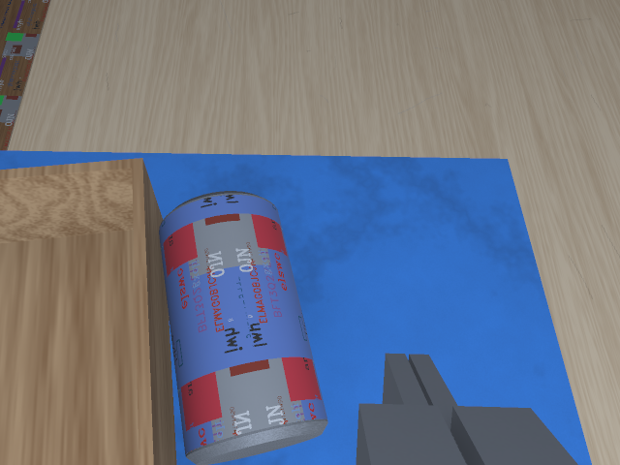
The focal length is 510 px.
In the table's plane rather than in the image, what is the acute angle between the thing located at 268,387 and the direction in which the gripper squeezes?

75°.

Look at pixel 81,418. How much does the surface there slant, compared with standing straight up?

90°.

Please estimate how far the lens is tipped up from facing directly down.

28°.

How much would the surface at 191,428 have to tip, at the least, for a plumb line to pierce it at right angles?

58°.

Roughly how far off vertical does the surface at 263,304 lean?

69°.

